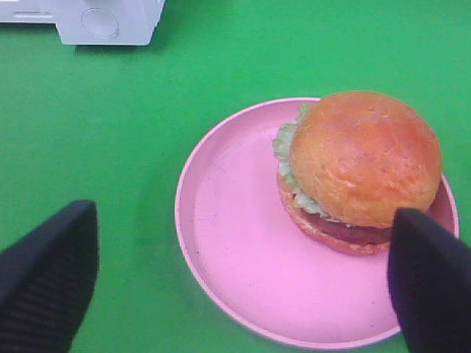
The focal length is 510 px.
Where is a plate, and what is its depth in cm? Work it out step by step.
Location: (229, 237)
Edges: (224, 120), (328, 349)
Apparent span = √((328 − 224)² + (349 − 120)²) = 252 px
Physical span ≈ 19.0 cm
Depth = focal length × physical span ÷ apparent span = 510 × 19.0 ÷ 252 = 38.5 cm
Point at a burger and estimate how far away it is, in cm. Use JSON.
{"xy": [361, 169], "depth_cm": 31.7}
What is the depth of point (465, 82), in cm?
49.0
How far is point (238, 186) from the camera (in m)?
0.410
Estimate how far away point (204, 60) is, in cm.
52.1
